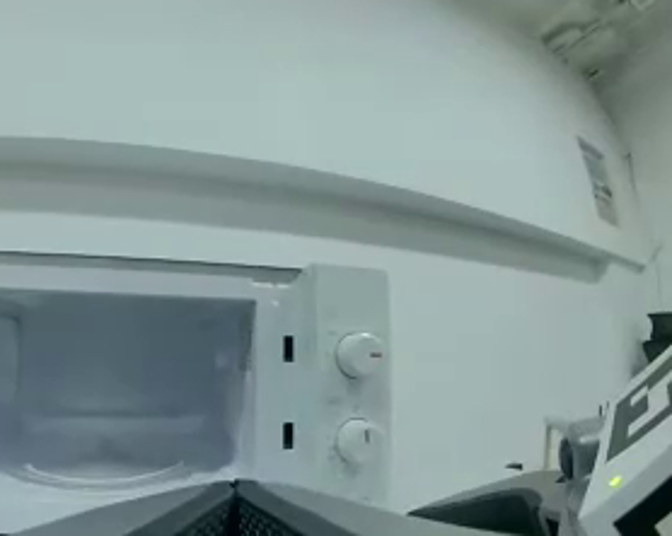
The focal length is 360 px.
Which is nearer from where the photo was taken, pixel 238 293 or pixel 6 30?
pixel 238 293

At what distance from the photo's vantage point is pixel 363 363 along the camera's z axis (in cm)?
31.4

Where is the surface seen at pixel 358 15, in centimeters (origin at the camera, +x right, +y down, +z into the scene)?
(13.5, -97.0, 132.1)

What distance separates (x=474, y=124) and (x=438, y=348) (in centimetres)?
90.4

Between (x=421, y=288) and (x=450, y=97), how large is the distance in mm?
780

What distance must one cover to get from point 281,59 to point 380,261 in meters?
0.71

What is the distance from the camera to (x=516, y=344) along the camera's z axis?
1.52 m

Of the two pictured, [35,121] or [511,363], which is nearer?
[35,121]

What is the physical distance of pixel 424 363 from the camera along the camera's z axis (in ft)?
4.04

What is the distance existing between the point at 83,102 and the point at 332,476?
970 millimetres

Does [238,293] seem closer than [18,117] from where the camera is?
Yes

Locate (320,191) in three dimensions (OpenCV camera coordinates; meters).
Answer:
(-0.044, -0.235, 1.138)

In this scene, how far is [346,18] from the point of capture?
128.2 centimetres

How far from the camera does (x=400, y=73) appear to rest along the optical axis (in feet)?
4.37

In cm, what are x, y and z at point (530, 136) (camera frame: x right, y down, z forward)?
(94.6, -62.6, 173.2)

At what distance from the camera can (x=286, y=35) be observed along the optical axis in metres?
1.11

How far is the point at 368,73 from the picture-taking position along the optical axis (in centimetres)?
124.7

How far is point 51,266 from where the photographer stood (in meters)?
0.21

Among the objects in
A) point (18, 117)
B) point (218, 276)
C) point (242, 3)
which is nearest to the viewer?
point (218, 276)

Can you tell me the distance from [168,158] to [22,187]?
400mm

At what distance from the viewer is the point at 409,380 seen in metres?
1.19

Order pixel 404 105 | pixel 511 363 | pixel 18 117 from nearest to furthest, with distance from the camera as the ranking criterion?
pixel 18 117, pixel 404 105, pixel 511 363

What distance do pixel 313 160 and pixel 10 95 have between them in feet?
2.71
